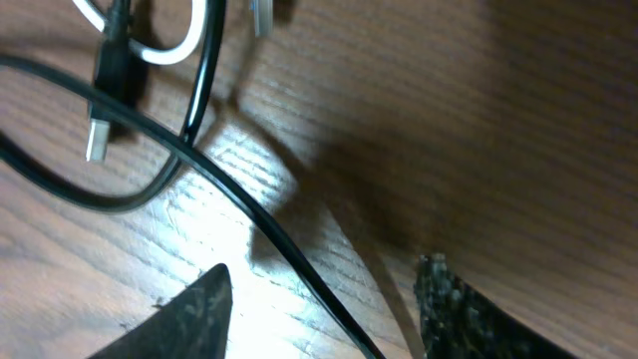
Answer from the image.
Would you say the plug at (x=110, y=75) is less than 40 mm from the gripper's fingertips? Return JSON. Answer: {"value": false}
